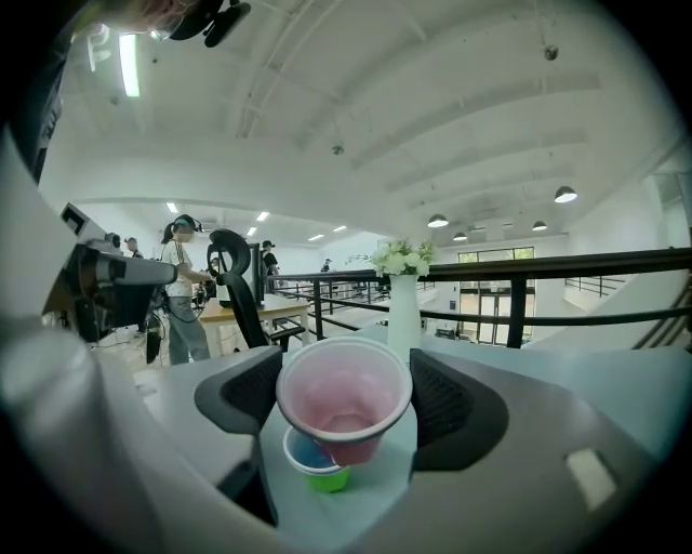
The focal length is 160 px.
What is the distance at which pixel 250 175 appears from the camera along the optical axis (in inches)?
96.36

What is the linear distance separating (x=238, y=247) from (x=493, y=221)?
6.878m

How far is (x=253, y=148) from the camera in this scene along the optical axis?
2.320 meters

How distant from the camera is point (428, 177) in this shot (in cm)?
379.7

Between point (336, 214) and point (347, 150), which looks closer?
point (347, 150)

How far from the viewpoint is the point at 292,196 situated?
314.2 centimetres

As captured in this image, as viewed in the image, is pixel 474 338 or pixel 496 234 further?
pixel 474 338

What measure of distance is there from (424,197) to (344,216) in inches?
109.28

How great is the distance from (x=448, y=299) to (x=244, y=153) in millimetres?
8548

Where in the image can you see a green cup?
(328, 480)

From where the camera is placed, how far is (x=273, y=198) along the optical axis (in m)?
2.856

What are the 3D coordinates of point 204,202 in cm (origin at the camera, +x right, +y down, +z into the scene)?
(-228.3, -110.5, 202.7)

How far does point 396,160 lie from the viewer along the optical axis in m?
3.413

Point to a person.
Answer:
(184, 292)

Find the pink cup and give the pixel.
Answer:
[343, 395]

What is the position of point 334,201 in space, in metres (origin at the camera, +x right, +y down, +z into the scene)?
(-0.318, -1.755, 3.927)

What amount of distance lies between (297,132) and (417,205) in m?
4.261

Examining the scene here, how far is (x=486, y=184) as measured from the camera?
354.7 cm

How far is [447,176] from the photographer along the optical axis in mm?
3682
